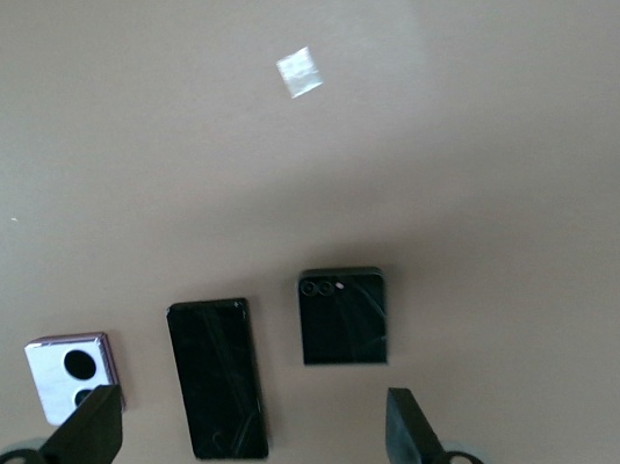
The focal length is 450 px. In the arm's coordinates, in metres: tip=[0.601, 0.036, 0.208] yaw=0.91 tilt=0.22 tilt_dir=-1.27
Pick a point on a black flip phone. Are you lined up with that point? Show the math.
Black flip phone: at (211, 333)
Going straight down, the gripper lands at: (303, 233)
Offset right in the image ≈ -0.079 m
Offset up in the image ≈ -0.088 m
Image right, in the arm's axes = (cos(yaw), sin(yaw)) = (cos(0.91), sin(0.91)) = (0.614, 0.790)
Image up, in the arm's axes = (-sin(yaw), cos(yaw)) = (-0.790, 0.614)
Move = offset right × image right + offset up × image up = -0.079 × (0.614, 0.790) + (-0.088) × (-0.790, 0.614) = (0.021, -0.116) m
New position = tip + move = (0.601, 0.036) + (0.021, -0.116) = (0.622, -0.080) m
Length of the move = √(0.021² + (-0.116)²) = 0.118 m
Lined up (within 0.02 m)? 0.118 ≥ 0.02, so no
